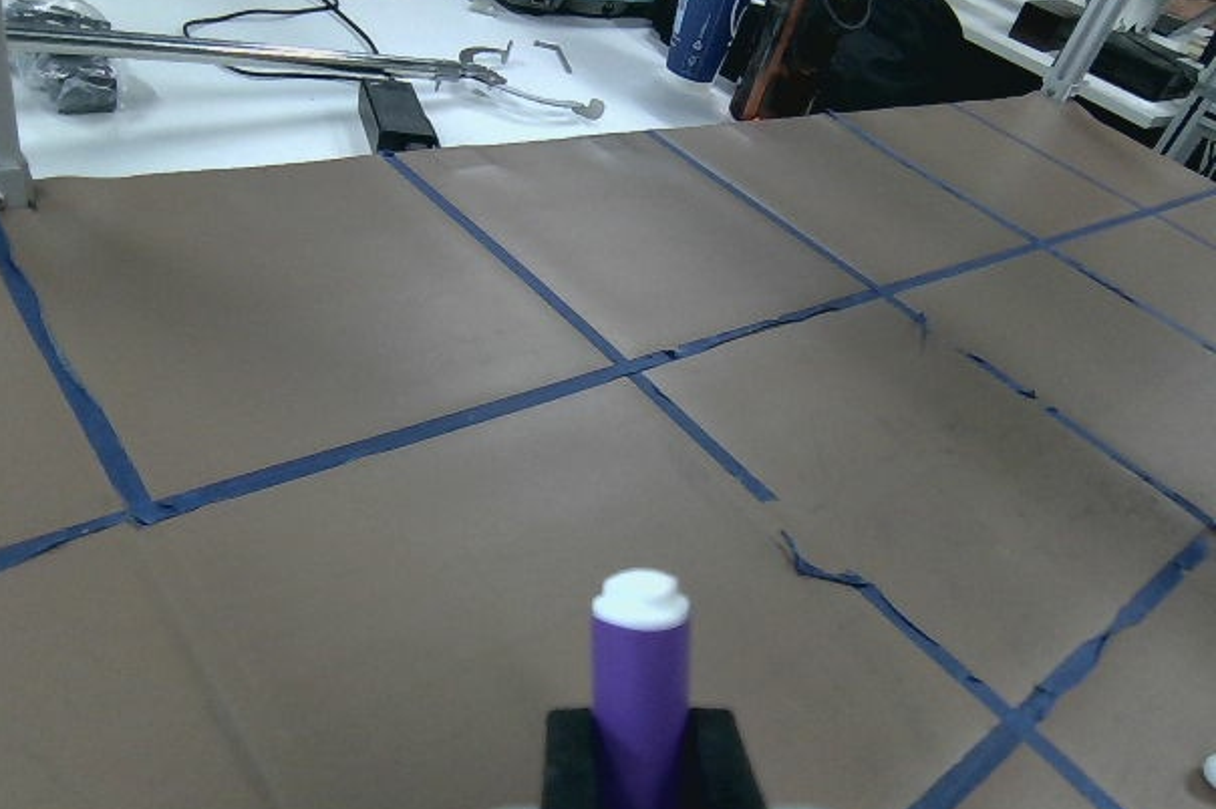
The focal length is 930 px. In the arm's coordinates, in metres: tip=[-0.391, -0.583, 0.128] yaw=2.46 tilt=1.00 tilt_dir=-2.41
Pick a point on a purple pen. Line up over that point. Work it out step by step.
Purple pen: pixel (641, 610)
Spot straight below the gripper: (648, 759)
Error right in the picture ≈ -0.012 m
Error up in the picture ≈ 0.003 m
Picture right, in the arm's axes = (cos(yaw), sin(yaw)) = (cos(2.46), sin(2.46)) = (-0.777, 0.630)
Picture up, in the arm's axes = (-sin(yaw), cos(yaw)) = (-0.630, -0.777)
Move = error right × picture right + error up × picture up = -0.012 × (-0.777, 0.630) + 0.003 × (-0.630, -0.777) = (0.007, -0.010) m
Target = tip + move = (-0.391, -0.583) + (0.007, -0.010) = (-0.384, -0.593) m
Length of the move = √(0.007² + (-0.010)²) = 0.012 m
Lined up already (within 0.02 m)? 0.012 < 0.02, so yes
